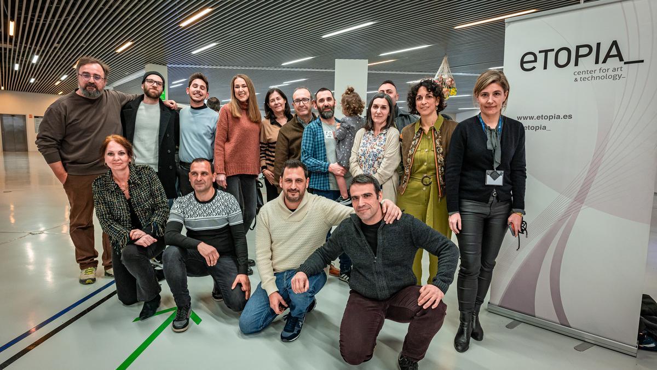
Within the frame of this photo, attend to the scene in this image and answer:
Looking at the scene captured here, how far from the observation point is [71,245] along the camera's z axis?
12.8 ft

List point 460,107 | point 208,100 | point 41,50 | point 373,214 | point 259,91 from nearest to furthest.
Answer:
point 373,214, point 208,100, point 41,50, point 259,91, point 460,107

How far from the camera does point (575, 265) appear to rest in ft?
7.09

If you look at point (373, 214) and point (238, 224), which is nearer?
point (373, 214)

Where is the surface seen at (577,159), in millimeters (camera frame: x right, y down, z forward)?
(1515, -157, 2139)

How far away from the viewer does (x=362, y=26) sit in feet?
23.4

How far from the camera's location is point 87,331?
7.15ft

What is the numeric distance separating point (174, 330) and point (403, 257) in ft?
4.81

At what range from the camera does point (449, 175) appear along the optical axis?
2076 millimetres

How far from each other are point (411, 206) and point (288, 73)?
10387mm

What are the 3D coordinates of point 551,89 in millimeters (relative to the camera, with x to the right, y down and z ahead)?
(1391, -595, 2195)

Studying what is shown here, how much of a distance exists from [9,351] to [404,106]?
815 inches

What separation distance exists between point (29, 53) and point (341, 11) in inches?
401

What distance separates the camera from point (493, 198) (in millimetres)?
2021

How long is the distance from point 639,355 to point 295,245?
83.0 inches

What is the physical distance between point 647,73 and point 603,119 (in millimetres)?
292

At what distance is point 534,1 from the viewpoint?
19.4 feet

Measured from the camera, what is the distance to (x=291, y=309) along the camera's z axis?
214cm

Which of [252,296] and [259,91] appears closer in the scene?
[252,296]

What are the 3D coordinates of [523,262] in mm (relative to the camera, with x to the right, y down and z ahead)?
(1309, 518, 2355)

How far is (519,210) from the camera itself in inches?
79.7

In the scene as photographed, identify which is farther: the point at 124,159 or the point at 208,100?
the point at 208,100

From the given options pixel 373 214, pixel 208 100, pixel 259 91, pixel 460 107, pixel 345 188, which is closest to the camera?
pixel 373 214
